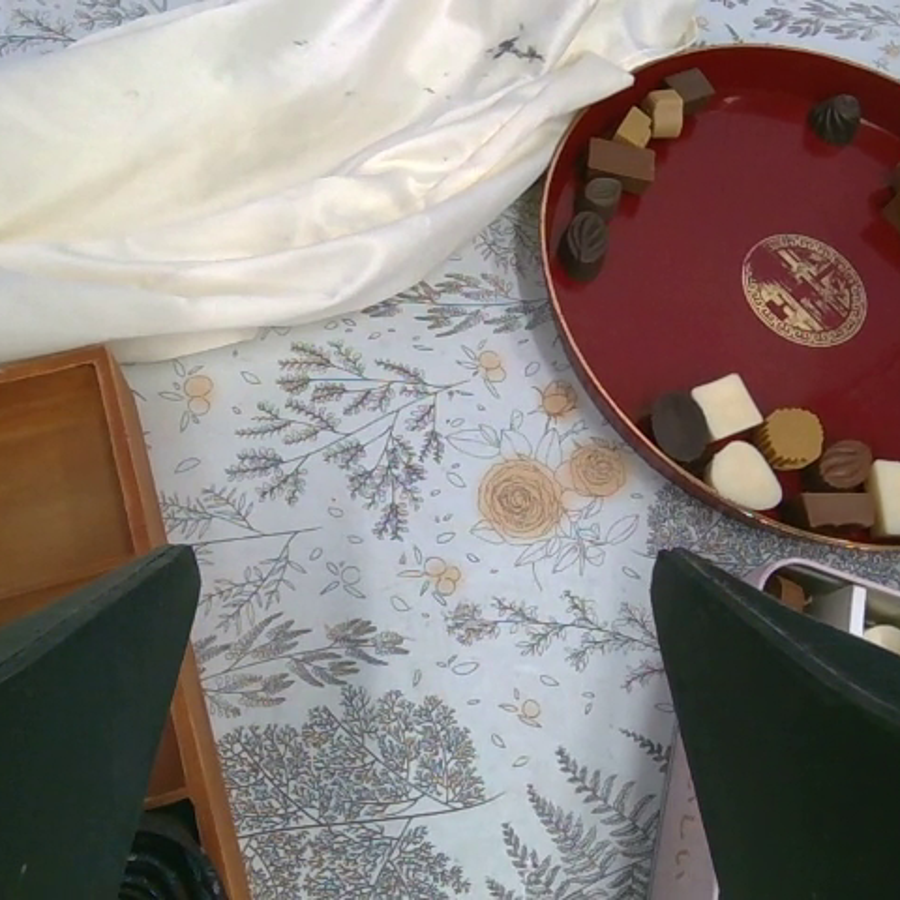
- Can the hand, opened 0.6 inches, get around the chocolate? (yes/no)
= No
